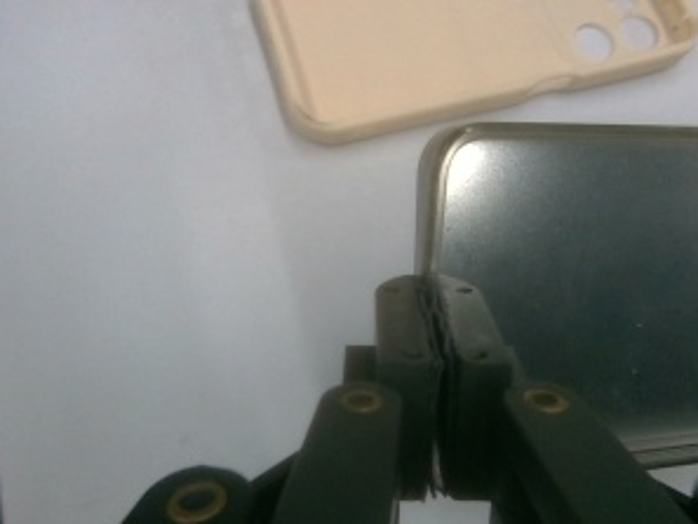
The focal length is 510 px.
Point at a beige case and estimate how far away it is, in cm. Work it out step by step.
Pixel: (388, 64)
Opposite edges: (273, 71), (649, 71)
Span in pixels = 649 - 273 = 376 px
Physical span ≈ 14.9 cm
Depth = focal length · physical span / span in pixels = 510 · 14.9 / 376 = 20.2 cm
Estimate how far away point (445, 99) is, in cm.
19.1
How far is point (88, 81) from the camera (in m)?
0.185
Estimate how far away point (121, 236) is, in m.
0.174
